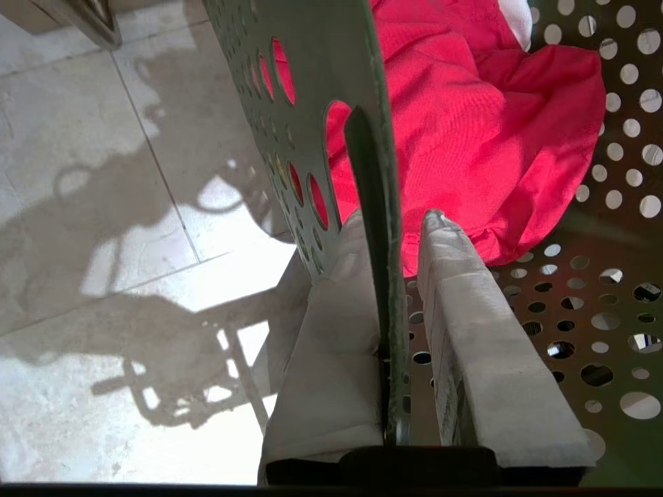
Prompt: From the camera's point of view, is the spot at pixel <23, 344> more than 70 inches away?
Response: no

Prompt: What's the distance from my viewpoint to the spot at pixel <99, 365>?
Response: 30.1 inches

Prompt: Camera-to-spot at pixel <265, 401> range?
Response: 31.9 inches

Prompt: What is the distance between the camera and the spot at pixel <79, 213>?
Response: 30.1 inches

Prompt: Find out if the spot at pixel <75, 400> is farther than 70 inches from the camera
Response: no

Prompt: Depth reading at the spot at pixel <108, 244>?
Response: 30.5 inches

